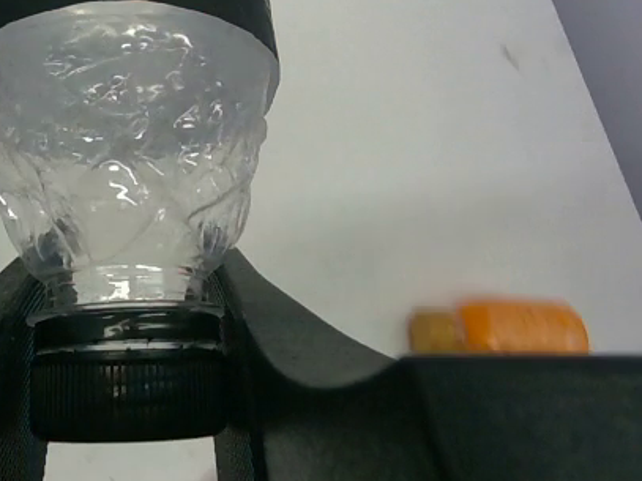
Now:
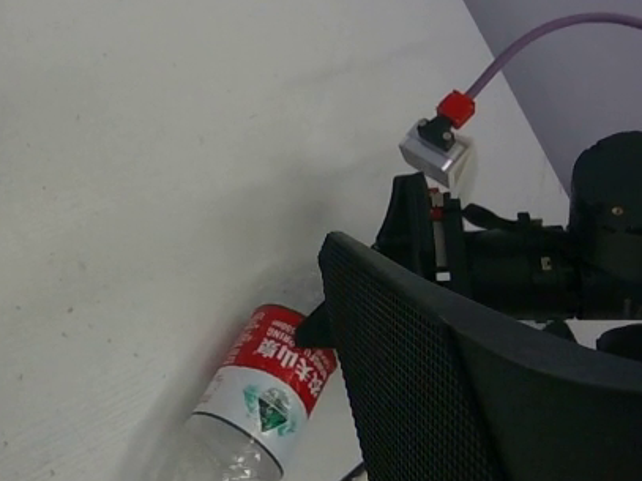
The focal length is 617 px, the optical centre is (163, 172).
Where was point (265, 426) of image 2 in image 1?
out of view
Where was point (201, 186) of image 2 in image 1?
hidden
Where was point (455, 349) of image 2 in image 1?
on the gripper
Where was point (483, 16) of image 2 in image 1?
[635, 159]
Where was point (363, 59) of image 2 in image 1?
[456, 198]
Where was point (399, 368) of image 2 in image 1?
on the gripper
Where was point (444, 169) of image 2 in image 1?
hidden
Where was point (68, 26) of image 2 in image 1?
hidden
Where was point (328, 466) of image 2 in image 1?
out of view
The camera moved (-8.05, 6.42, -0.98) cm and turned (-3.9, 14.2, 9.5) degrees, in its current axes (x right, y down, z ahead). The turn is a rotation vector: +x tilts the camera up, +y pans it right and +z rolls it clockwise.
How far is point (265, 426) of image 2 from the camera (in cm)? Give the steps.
In image 1: out of view, so can't triangulate
Depth ≈ 35.7 cm
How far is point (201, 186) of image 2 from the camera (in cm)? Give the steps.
In image 1: hidden, so can't triangulate
Depth ≈ 46.5 cm
